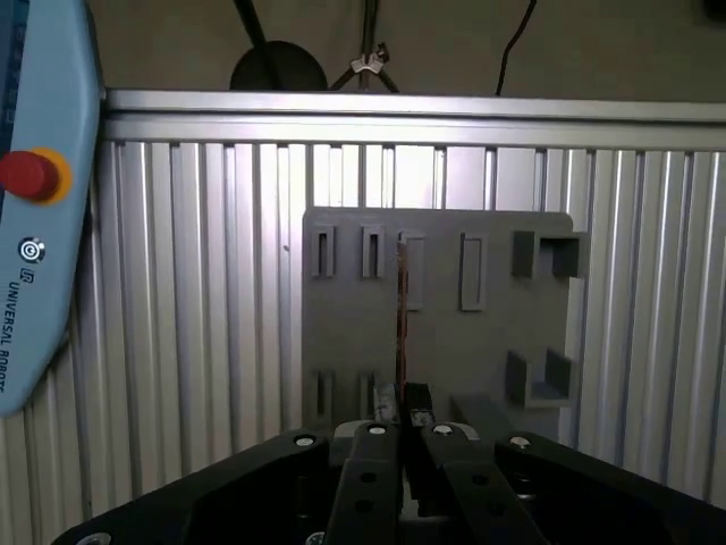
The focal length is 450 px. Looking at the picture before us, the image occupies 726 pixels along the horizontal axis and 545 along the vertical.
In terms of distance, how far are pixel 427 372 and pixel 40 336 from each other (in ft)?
0.91

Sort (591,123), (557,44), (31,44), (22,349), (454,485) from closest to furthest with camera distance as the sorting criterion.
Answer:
(454,485), (31,44), (22,349), (591,123), (557,44)

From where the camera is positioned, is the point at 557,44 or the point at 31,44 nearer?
the point at 31,44

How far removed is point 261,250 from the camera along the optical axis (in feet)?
1.12

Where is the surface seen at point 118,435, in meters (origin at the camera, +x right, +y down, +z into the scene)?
(-0.193, 0.124, 0.349)

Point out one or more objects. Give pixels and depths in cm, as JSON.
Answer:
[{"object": "flat grey plastic fixture plate", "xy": [454, 353], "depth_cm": 34.8}, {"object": "red round stop button", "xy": [28, 174], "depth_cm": 27.0}]

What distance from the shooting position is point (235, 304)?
1.131 ft

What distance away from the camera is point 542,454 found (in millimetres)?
109

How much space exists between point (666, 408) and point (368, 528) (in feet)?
1.29

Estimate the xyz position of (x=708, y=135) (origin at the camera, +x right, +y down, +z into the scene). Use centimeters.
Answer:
(27.0, -11.1, 34.7)

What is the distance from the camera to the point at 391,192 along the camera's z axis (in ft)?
1.12

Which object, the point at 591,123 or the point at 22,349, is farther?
the point at 591,123

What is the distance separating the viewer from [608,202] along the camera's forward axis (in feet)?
1.15

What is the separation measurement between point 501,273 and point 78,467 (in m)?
0.36

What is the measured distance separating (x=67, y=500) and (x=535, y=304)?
15.84 inches

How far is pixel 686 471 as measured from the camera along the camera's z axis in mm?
376

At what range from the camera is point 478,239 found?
329mm

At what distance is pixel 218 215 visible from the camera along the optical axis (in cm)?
33.7
